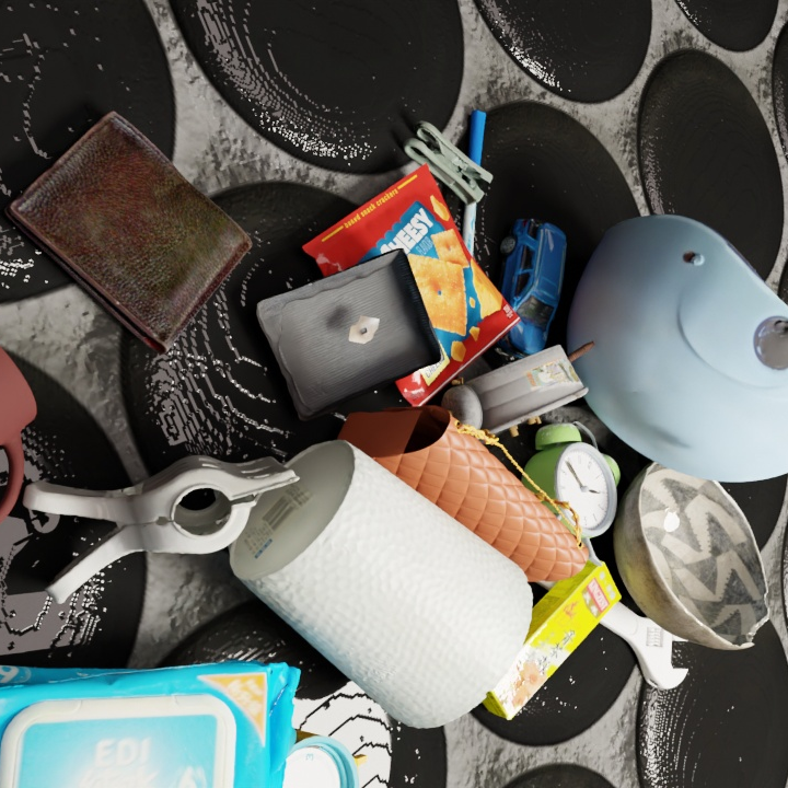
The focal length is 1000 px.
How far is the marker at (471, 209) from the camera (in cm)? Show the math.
Edges: (478, 109), (466, 246)
Physical size parallel to the image plane ~ 11.4 cm
Size in pixels = sqrt((478 - 466)**2 + (246 - 109)**2) = 138 px
Distance from the camera = focal length * physical size / size in pixels = 1000 * 11.4 / 138 = 82.6 cm
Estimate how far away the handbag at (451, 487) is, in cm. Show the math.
Edges: (357, 412), (574, 575)
Physical size parallel to the image plane ~ 19.4 cm
Size in pixels = sqrt((574 - 357)**2 + (575 - 412)**2) = 271 px
Distance from the camera = focal length * physical size / size in pixels = 1000 * 19.4 / 271 = 71.6 cm
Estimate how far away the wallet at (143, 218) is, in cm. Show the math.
Edges: (57, 160), (206, 300)
Physical size parallel to the image plane ~ 12.6 cm
Size in pixels = sqrt((206 - 57)**2 + (300 - 160)**2) = 204 px
Distance from the camera = focal length * physical size / size in pixels = 1000 * 12.6 / 204 = 61.8 cm
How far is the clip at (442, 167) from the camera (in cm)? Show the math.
Edges: (415, 136), (485, 195)
Physical size parallel to the image plane ~ 7.3 cm
Size in pixels = sqrt((485 - 415)**2 + (195 - 136)**2) = 92 px
Distance from the camera = focal length * physical size / size in pixels = 1000 * 7.3 / 92 = 79.3 cm
